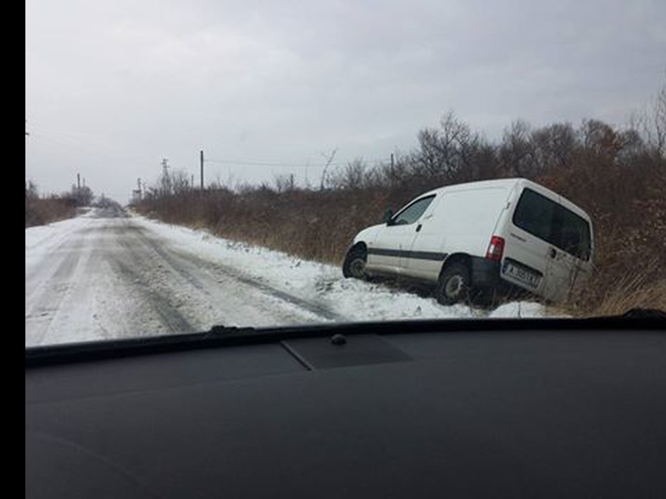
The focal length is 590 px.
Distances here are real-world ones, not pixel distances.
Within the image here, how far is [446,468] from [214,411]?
105 centimetres

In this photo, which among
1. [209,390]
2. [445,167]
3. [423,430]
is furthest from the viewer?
[445,167]

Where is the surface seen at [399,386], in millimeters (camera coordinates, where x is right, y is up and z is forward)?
(326, -675, 2922)

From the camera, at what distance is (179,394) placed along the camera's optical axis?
277cm

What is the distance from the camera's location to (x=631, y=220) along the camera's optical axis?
26.9 feet

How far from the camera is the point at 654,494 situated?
1814mm

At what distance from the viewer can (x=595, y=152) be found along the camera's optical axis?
8797mm

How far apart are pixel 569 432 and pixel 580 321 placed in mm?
2177

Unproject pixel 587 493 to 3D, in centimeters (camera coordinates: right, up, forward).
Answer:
(80, -76, 183)

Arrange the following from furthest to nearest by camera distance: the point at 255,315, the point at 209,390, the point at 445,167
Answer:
the point at 445,167, the point at 255,315, the point at 209,390

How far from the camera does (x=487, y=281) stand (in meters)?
6.37

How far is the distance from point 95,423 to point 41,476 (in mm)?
488

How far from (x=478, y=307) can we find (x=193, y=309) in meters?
3.00

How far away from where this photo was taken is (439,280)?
22.0ft

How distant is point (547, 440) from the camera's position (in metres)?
2.23

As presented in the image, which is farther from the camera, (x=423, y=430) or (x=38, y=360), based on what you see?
(x=38, y=360)

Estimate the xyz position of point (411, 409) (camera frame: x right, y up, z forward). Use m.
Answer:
(0.35, -0.70, 2.60)

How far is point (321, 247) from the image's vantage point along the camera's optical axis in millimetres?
9079

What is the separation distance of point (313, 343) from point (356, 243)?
443 cm

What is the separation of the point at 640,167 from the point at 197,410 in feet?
27.5

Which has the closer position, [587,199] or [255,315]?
[255,315]

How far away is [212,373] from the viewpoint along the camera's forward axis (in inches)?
123

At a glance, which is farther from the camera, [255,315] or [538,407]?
[255,315]
